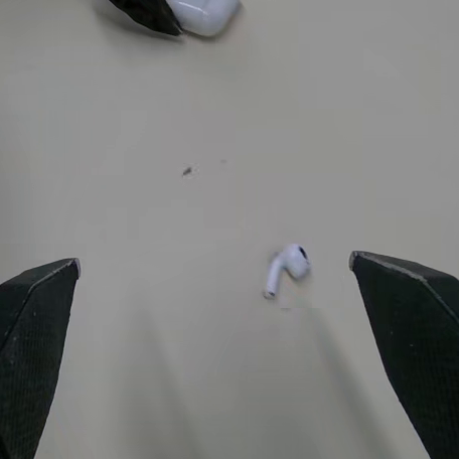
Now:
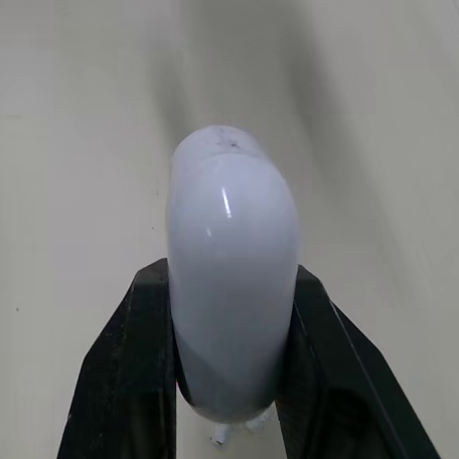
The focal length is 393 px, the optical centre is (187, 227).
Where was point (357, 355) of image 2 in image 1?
on the gripper
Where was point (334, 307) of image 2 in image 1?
on the gripper
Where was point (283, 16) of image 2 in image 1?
out of view
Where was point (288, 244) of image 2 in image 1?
moved
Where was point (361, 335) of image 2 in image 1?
on the gripper
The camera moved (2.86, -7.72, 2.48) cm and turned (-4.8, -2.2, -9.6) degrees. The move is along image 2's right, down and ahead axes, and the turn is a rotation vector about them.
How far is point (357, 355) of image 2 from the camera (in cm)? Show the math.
In image 1: it moves with the camera, so can't triangulate
Depth ≈ 6.1 cm
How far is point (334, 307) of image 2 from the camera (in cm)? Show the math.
In image 1: it moves with the camera, so can't triangulate
Depth ≈ 6.8 cm
